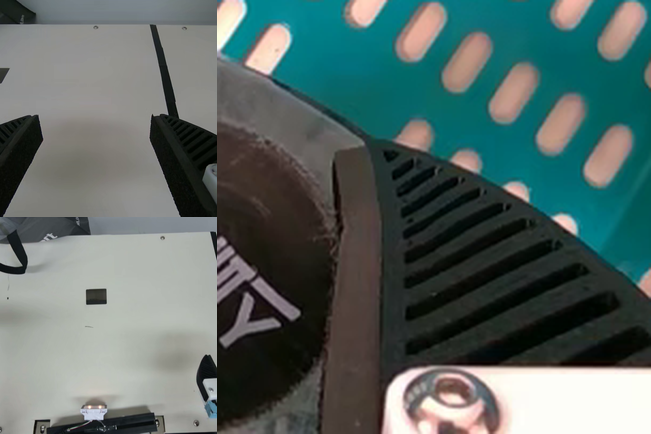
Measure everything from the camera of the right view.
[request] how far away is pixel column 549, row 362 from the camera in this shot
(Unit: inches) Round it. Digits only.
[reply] 3
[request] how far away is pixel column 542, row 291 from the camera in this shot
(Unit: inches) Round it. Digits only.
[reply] 4
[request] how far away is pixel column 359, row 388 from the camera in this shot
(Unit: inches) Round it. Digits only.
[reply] 3
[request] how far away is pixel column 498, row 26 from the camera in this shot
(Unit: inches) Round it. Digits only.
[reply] 11
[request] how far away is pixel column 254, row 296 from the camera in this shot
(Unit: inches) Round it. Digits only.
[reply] 4
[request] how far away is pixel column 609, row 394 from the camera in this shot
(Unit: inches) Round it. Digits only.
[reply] 3
